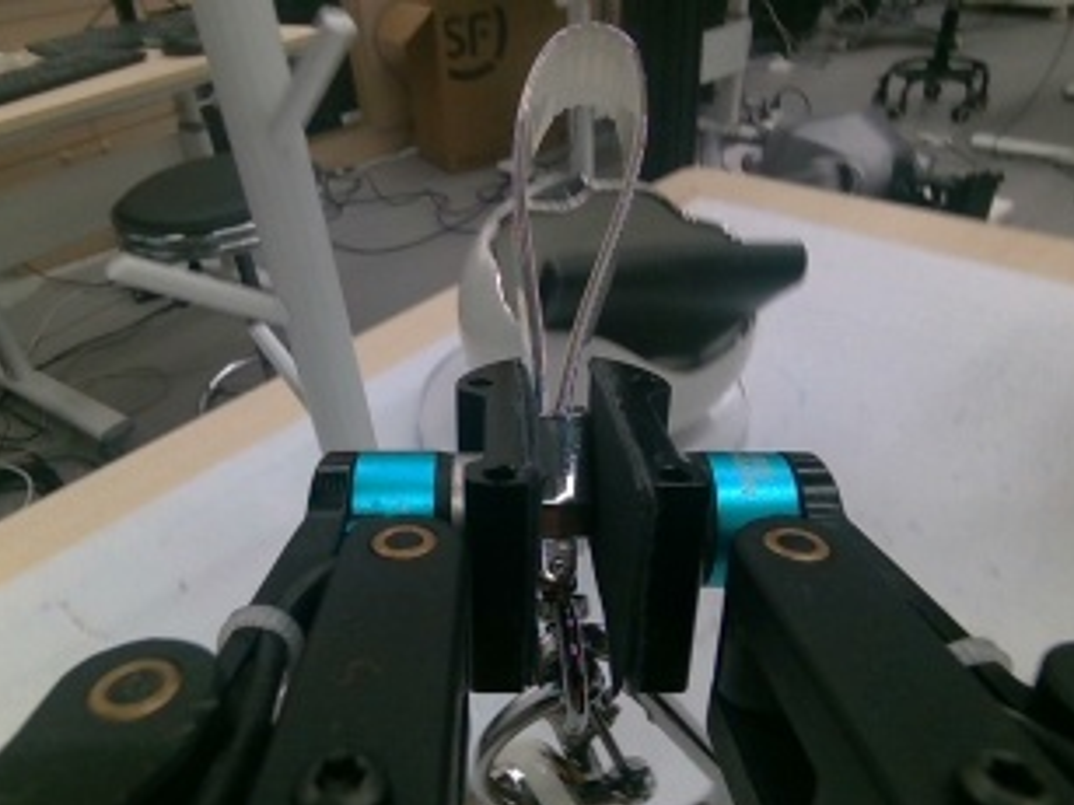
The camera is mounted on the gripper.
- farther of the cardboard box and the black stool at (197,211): the cardboard box
